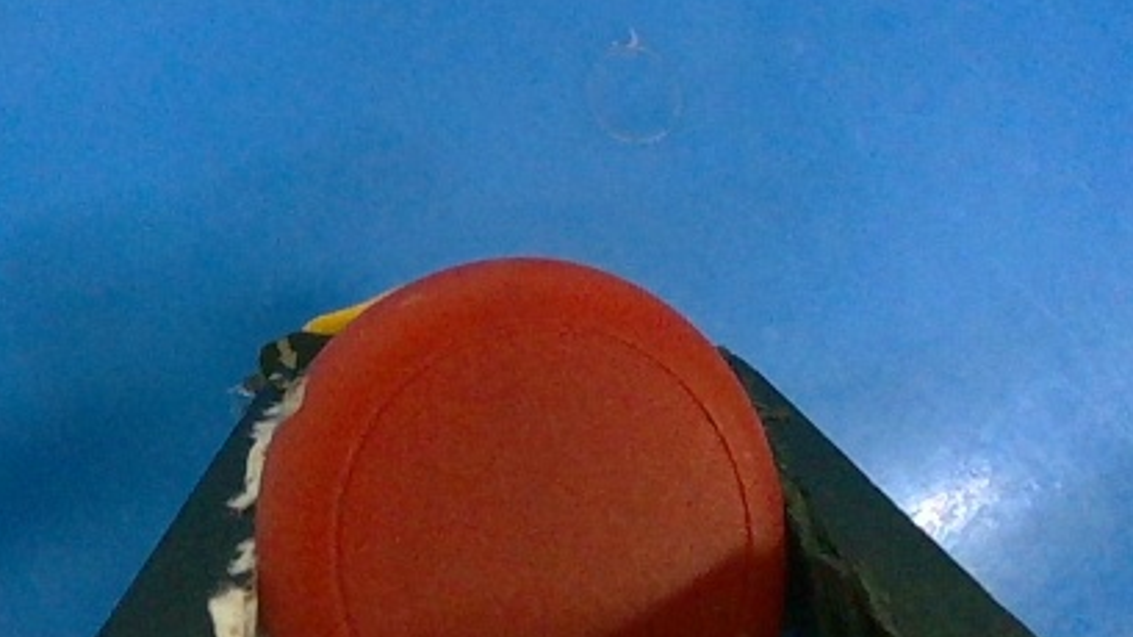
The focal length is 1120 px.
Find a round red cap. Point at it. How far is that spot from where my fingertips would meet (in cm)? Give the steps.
Where the fingertips would meet: pixel (504, 411), depth ≈ 10.0 cm
Round red cap: pixel (522, 499), depth ≈ 7.5 cm
Forward = object depth - fingertip depth = 7.5 - 10.0 = -2.5 cm
Right of the fingertips ≈ -0.1 cm
Down from the fingertips ≈ 0.0 cm
Straight-line distance = √(forward² + right² + down²) = √((-2.5)² + (-0.1)² + 0.0²) = 2.5 cm
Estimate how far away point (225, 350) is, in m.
0.152
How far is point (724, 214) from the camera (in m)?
0.175
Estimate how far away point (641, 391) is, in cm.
7.7
